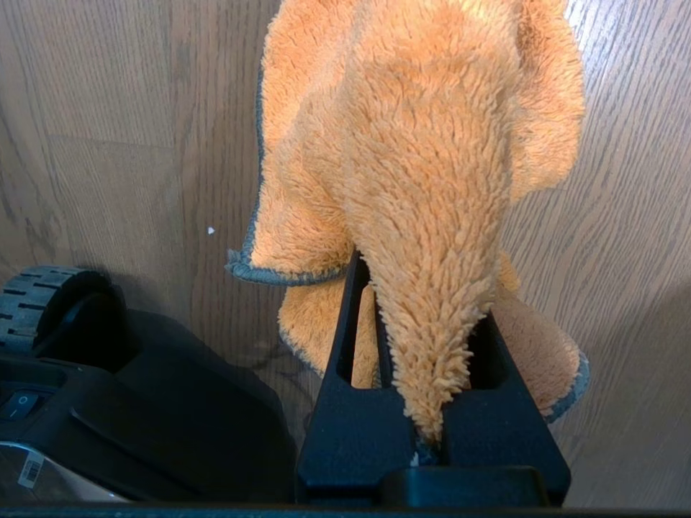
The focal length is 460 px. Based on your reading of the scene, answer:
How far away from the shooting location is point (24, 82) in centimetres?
42.3

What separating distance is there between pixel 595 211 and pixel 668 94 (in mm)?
101

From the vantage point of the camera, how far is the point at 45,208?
47.7 centimetres

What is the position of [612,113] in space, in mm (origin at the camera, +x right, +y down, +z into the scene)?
(207, -113, 344)

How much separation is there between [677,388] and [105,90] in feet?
2.00

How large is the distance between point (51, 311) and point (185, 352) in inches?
5.76

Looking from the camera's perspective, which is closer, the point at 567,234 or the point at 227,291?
the point at 567,234

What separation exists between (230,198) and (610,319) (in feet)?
1.22

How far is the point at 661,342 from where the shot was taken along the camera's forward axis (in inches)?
16.56

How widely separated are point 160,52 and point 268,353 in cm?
30.9

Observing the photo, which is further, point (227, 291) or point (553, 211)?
point (227, 291)

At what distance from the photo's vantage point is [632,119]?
343 mm

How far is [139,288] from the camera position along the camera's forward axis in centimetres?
49.8

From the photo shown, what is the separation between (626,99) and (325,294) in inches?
12.84

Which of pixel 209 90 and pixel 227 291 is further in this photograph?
pixel 227 291

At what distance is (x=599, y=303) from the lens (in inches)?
16.29

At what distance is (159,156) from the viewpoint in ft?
1.39

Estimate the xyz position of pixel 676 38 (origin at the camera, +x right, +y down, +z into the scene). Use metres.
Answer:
(0.238, -0.159, 0.315)

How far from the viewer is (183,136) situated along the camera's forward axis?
41.0cm

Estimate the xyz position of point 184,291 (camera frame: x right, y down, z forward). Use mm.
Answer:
(-167, 34, 488)

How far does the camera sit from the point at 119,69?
397 millimetres
